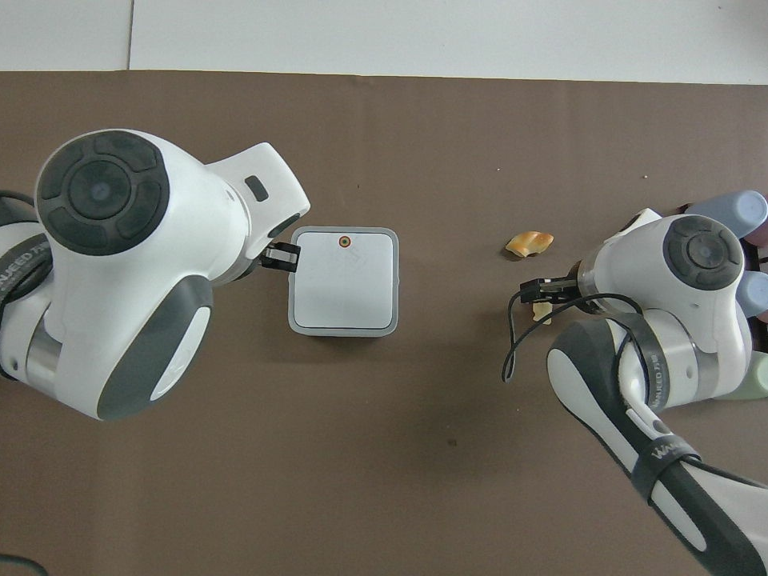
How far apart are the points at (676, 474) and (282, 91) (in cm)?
78.6
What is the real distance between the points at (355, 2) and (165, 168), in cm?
79.8
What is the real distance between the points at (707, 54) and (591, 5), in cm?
21.4
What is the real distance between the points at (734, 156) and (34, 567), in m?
1.279
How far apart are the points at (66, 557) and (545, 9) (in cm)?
117.7
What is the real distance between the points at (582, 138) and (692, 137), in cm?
18.6
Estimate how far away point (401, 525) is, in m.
0.826
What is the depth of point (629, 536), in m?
0.829
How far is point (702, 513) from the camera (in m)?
0.406
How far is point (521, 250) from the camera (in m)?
0.879
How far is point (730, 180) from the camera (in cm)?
90.4
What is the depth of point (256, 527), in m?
0.824
